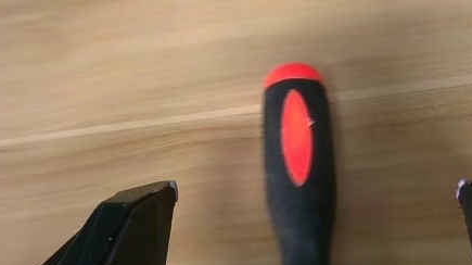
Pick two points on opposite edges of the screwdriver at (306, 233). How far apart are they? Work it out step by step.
True size ≈ 1.7 cm
Endpoints: (275, 235), (331, 233)
Size in the image = sqrt((331 - 275)^2 + (235 - 233)^2) = 56 px
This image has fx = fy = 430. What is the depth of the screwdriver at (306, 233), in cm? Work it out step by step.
Depth = focal length * true size / size in the image = 430 * 1.7 / 56 = 13.1 cm
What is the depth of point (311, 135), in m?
0.138
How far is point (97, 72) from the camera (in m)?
0.186
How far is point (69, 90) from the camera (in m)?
0.184
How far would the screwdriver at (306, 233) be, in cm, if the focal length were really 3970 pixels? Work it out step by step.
Depth = focal length * true size / size in the image = 3970 * 1.7 / 56 = 120.5 cm
